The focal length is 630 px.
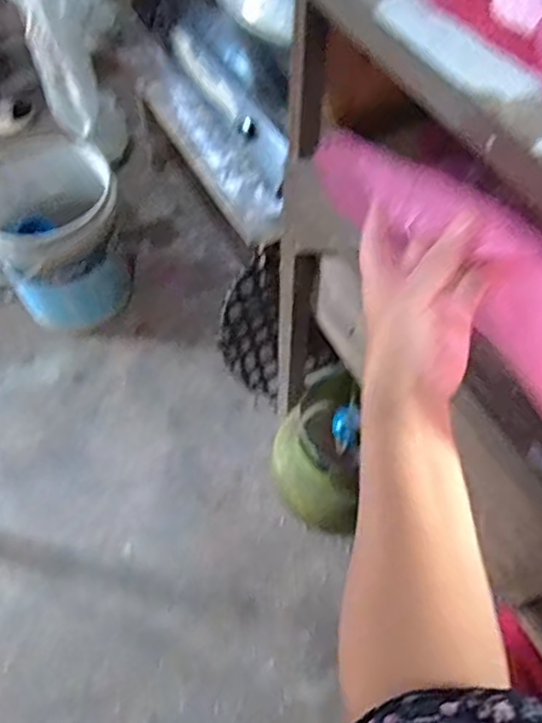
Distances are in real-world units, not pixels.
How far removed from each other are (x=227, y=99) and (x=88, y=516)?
2.923ft

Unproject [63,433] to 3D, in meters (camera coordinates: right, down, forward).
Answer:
(-0.472, 0.163, 1.417)

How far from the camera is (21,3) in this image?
124.2 centimetres

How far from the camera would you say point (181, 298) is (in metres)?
1.587

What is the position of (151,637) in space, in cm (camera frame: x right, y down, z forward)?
(-22.7, 52.0, 120.5)

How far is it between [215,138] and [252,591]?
2.954ft

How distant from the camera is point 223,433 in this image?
1.420 m

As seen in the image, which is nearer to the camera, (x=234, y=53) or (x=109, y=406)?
(x=234, y=53)

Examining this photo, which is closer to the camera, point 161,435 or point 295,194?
point 295,194

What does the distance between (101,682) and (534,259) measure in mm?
1149

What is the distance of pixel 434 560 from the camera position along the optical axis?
1.156ft

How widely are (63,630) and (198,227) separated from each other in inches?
42.51

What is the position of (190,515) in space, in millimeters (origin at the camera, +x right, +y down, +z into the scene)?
(-170, 321, 1333)

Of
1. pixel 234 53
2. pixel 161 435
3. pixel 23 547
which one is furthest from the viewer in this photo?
pixel 161 435

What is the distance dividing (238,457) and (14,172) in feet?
2.702

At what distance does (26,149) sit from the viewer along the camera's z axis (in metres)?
1.424

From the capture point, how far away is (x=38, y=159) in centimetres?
143.7

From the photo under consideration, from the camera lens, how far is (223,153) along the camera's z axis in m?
1.230

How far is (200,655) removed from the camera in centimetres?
118.7

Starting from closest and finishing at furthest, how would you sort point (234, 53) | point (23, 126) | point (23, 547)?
point (234, 53) → point (23, 547) → point (23, 126)

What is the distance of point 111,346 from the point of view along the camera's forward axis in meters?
1.522

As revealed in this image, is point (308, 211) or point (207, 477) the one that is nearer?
point (308, 211)

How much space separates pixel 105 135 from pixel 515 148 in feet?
5.020
